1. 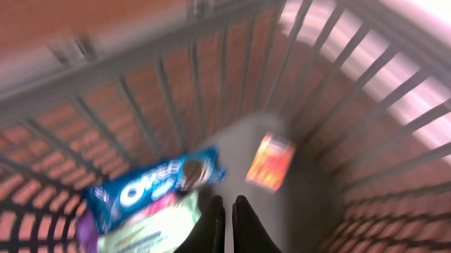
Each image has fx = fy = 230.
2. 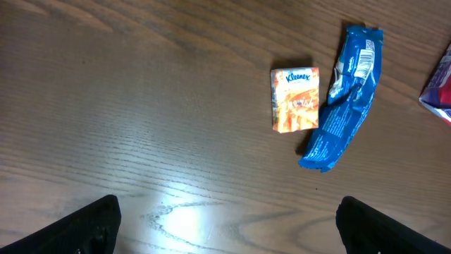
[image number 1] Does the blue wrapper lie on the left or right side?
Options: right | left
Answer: left
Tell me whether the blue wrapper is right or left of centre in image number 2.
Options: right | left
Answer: right
